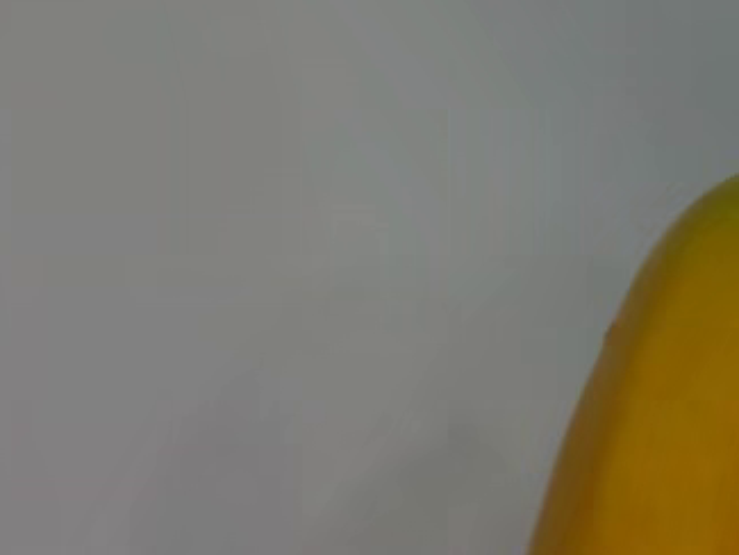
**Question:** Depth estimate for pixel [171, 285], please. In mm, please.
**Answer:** Somewhere near 325 millimetres.

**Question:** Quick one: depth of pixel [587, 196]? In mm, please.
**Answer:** 347 millimetres, roughly.

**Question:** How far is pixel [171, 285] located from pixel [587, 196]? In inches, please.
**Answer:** The distance is about 4.2 inches.

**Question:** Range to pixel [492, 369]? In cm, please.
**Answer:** 31.9 centimetres.

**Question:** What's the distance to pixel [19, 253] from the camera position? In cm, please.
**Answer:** Somewhere near 32.7 centimetres.

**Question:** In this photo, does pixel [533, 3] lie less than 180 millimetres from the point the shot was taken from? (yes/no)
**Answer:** No.

